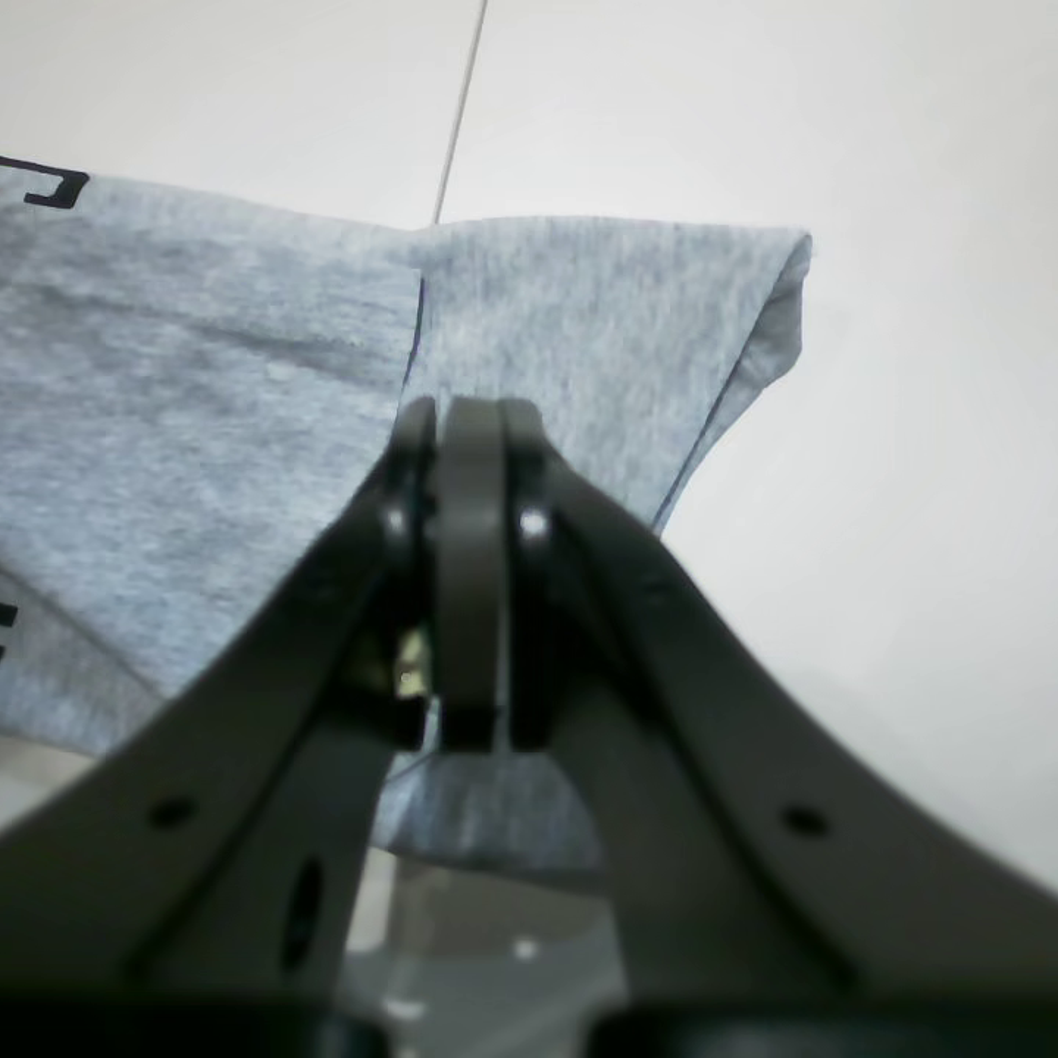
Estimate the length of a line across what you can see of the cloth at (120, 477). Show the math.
Real size ≈ 15.6 cm
Endpoints: (70, 746), (176, 188)
Size in the image = √((176 - 70)² + (746 - 188)²) = 568 px
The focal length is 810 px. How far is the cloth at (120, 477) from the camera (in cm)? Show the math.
Distance = focal length × real size / size in the image = 810 × 15.6 / 568 = 22.2 cm
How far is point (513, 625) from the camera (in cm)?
9.4
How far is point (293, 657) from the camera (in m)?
0.07
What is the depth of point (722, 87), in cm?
22.6
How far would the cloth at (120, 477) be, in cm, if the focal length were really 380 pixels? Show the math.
Distance = focal length × real size / size in the image = 380 × 15.6 / 568 = 10.4 cm
